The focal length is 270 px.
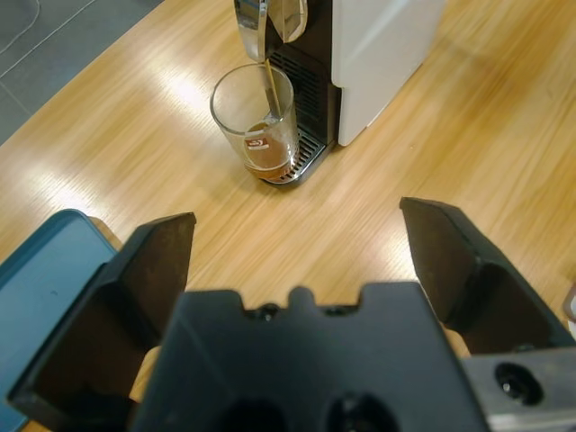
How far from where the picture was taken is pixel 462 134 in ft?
1.023

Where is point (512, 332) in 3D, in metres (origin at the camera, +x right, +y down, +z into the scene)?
(0.056, 0.025, 0.067)

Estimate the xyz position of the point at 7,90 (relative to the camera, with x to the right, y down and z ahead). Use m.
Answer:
(-1.724, -0.860, 1.516)

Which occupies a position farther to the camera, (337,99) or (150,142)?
(150,142)

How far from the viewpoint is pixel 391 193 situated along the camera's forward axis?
30.0 centimetres

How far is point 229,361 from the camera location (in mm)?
46

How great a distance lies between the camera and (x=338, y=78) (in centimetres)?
20.9

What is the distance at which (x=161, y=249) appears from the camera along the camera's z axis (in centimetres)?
9.4

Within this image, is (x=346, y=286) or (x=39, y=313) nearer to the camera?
(x=346, y=286)

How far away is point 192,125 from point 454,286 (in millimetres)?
368

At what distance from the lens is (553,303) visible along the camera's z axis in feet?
0.822

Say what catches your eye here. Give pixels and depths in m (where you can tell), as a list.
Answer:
- teal tray (37, 287): 0.308 m
- white coffee machine (369, 45): 0.209 m
- small clear glass tumbler (261, 125)

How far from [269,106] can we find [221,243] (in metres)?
0.163

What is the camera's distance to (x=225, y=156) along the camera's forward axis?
13.28 inches

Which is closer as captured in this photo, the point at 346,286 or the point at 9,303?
the point at 346,286

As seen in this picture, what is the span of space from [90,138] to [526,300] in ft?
1.572

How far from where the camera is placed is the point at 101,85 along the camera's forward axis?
0.395m

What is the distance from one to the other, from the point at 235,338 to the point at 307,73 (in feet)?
0.766
